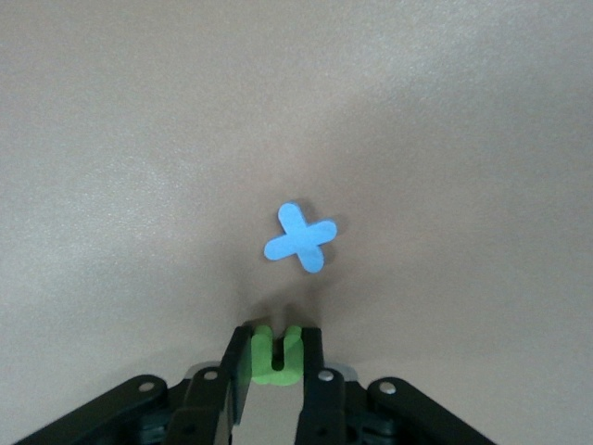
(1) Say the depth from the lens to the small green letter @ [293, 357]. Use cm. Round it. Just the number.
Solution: 15
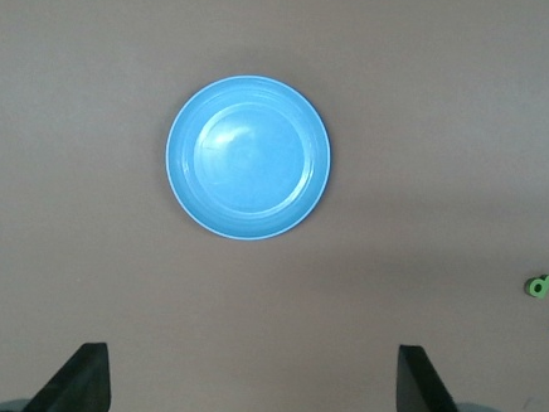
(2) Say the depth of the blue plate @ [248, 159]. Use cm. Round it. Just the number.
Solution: 61
